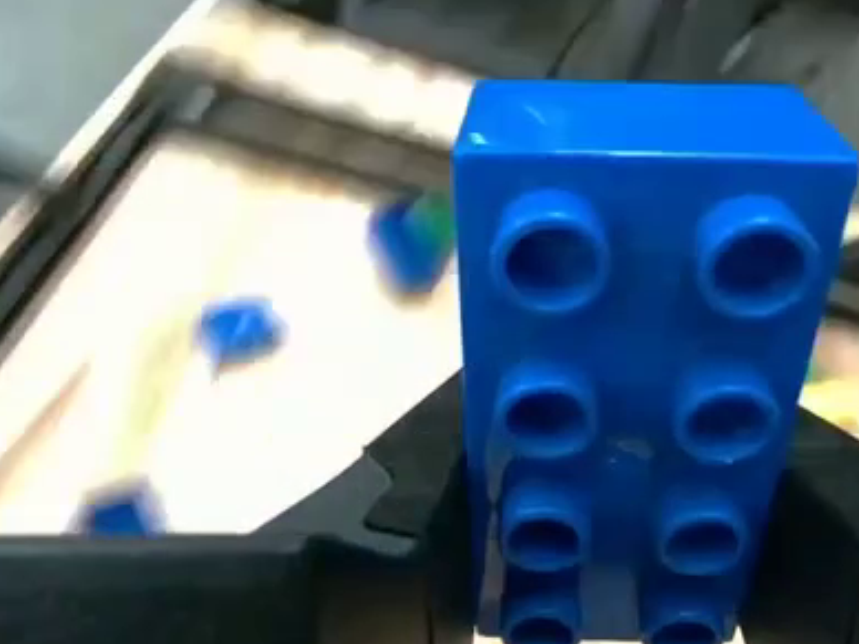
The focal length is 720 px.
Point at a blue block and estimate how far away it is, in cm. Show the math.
Pixel: (649, 346)
Edges: (463, 366), (804, 375)
Span in the image = sqrt((804 - 463)^2 + (375 - 366)^2) = 341 px
True span ≈ 3.1 cm
Distance = focal length * true span / span in the image = 720 * 3.1 / 341 = 6.5 cm
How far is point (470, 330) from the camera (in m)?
0.062
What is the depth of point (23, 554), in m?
0.035
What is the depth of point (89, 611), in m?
0.036
